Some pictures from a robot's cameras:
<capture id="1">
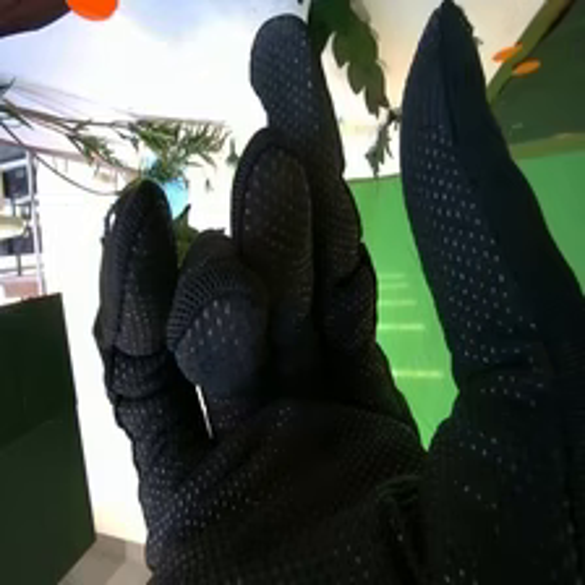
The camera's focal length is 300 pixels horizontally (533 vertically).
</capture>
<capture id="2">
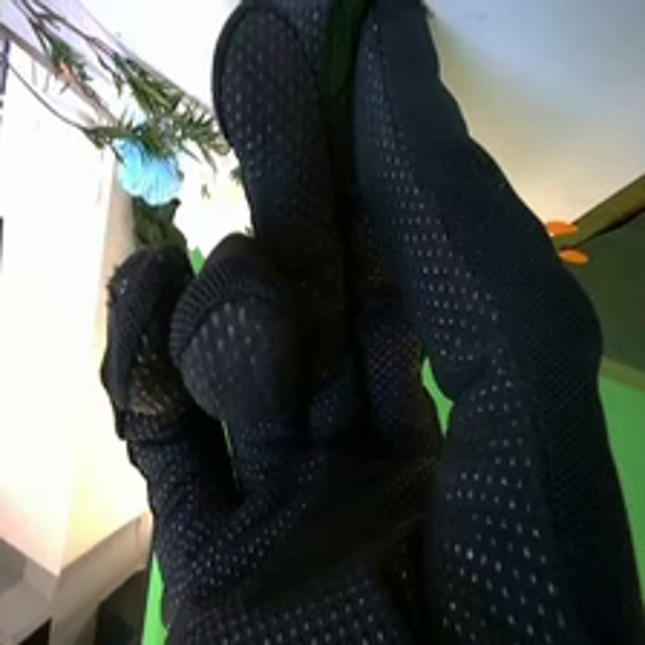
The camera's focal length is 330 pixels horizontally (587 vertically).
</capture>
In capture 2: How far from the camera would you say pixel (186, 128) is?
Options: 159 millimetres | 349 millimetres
159 millimetres
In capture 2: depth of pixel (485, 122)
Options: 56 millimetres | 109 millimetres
109 millimetres
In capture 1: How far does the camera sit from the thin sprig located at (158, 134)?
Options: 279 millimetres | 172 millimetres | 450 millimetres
172 millimetres
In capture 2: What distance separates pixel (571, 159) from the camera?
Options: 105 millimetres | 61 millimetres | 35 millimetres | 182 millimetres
105 millimetres
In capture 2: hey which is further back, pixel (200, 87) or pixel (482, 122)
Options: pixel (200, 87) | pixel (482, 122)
pixel (200, 87)
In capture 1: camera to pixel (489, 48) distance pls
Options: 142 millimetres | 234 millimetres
142 millimetres
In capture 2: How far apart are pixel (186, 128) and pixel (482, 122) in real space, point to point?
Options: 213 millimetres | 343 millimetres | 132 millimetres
132 millimetres
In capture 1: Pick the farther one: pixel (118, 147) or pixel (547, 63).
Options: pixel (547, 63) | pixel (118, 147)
pixel (118, 147)
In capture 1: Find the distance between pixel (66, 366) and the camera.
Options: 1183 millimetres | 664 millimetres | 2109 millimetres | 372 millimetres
664 millimetres
